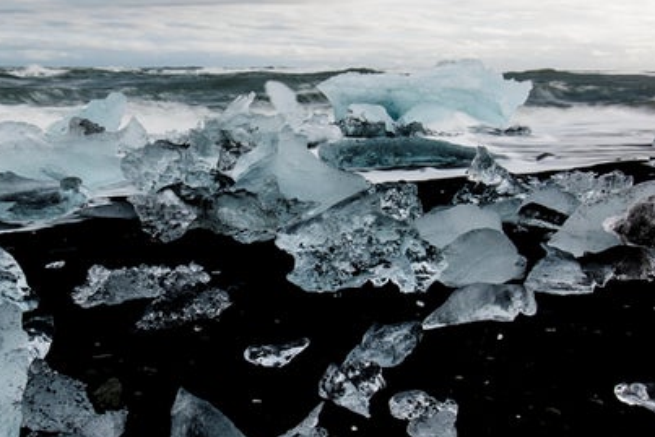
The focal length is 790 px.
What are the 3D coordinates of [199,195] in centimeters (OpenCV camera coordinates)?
(-48, -9, 293)

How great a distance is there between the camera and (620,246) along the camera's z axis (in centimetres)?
258

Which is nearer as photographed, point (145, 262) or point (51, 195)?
point (145, 262)

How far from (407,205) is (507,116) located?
189 inches

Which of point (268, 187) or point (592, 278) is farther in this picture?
point (268, 187)

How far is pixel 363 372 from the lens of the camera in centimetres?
163

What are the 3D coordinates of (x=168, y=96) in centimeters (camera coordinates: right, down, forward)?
(-258, -197, 1260)

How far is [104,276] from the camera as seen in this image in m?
2.16

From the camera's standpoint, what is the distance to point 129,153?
12.1 feet

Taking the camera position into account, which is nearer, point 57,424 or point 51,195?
point 57,424

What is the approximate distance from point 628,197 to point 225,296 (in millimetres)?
1414

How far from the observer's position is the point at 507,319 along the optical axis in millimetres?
2056

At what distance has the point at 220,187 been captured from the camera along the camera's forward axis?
10.7ft

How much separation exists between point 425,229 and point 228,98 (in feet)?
34.3

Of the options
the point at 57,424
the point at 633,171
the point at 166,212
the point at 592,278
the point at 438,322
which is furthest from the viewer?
the point at 633,171

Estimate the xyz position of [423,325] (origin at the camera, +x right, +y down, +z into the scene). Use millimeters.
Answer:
(231, 266, 1991)

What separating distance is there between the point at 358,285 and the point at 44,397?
1118 millimetres

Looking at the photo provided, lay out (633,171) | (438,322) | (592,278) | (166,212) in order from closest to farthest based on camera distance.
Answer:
(438,322) < (592,278) < (166,212) < (633,171)

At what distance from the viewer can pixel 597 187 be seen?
356 centimetres

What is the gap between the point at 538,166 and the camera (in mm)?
5197

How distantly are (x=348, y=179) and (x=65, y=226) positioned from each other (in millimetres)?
1093

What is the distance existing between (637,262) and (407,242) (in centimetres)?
70

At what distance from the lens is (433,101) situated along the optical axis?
22.3 ft
